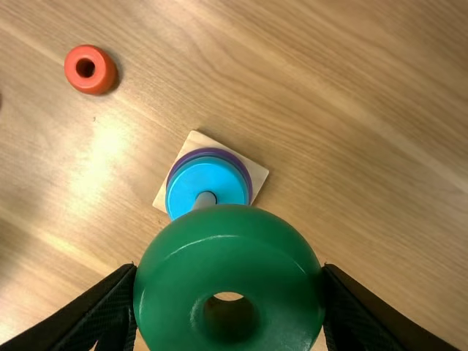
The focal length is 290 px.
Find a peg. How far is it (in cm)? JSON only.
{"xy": [205, 199], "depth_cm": 19.9}
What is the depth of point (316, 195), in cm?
29.3
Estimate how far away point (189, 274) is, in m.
0.079
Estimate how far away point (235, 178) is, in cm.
21.1
